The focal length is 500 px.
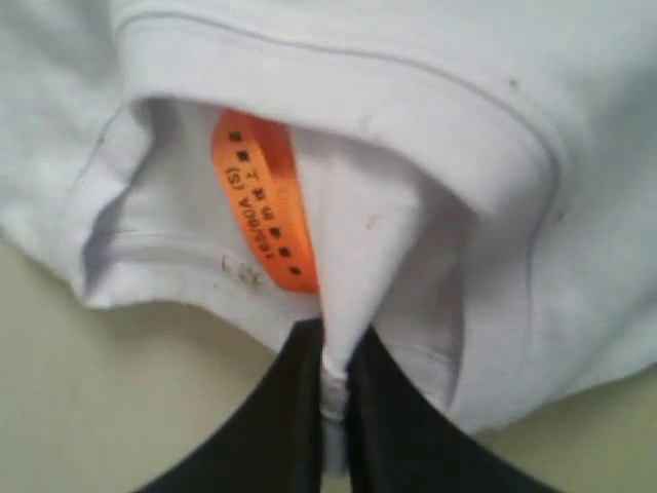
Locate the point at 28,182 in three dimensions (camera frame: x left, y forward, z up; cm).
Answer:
(11.3, 19.3, 1.6)

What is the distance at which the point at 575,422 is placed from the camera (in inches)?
7.14

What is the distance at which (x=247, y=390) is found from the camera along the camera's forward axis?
0.208m

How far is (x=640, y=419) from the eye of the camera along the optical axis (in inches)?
6.92

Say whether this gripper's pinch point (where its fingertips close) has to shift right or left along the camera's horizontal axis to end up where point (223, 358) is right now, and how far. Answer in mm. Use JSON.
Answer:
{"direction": "left", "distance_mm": 44}

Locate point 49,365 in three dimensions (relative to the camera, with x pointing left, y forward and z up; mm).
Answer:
(123, 227, -63)

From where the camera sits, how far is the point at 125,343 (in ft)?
0.703

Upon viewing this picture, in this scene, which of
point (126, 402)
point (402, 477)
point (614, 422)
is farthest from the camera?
point (126, 402)

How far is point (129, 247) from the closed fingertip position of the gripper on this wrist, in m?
0.102

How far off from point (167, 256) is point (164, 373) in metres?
0.060

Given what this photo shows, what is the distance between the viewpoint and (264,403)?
0.267ft

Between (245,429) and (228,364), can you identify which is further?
(228,364)

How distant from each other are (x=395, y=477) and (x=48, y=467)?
252 mm

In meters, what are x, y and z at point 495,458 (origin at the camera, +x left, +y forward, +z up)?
(-0.021, 0.064, -0.029)

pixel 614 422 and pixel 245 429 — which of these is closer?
pixel 245 429

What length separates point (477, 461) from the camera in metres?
0.064

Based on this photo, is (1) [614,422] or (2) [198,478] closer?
(2) [198,478]

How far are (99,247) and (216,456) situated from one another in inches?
5.45

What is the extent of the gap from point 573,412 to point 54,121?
0.215 m

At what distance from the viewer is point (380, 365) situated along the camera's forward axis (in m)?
0.093

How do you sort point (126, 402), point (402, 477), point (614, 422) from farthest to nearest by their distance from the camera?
1. point (126, 402)
2. point (614, 422)
3. point (402, 477)

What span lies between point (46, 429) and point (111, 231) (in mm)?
121

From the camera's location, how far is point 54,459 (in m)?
0.245

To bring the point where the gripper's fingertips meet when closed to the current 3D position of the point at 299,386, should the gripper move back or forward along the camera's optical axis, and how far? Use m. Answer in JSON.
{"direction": "back", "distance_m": 0.034}

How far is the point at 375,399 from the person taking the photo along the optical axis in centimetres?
8.1

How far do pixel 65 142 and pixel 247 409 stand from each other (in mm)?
150

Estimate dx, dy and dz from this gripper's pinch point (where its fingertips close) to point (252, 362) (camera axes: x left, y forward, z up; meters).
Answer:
(0.032, 0.084, -0.024)
